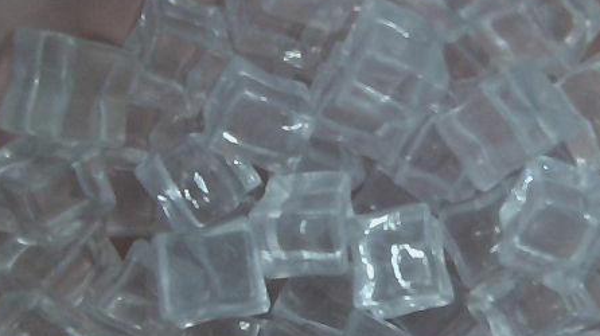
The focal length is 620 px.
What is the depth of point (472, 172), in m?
0.160
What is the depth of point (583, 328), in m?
0.163
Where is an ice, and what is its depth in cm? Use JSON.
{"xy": [397, 246], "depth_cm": 16.2}
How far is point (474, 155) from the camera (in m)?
0.159
